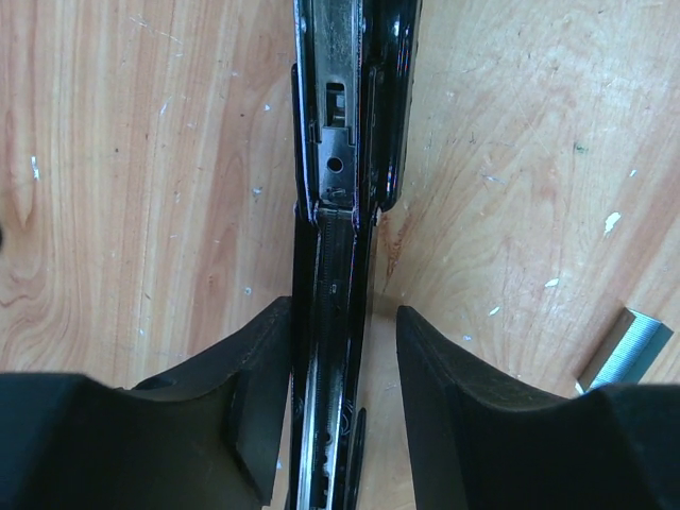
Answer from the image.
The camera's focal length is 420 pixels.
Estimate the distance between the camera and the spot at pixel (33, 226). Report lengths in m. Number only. 0.178
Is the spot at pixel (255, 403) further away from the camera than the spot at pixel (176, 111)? no
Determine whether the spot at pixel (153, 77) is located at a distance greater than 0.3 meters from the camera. no
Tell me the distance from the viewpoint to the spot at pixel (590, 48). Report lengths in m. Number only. 0.120
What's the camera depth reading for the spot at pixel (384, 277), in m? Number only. 0.151
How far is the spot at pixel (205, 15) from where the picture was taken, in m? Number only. 0.140
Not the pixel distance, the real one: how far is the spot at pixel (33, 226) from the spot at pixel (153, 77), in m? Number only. 0.089
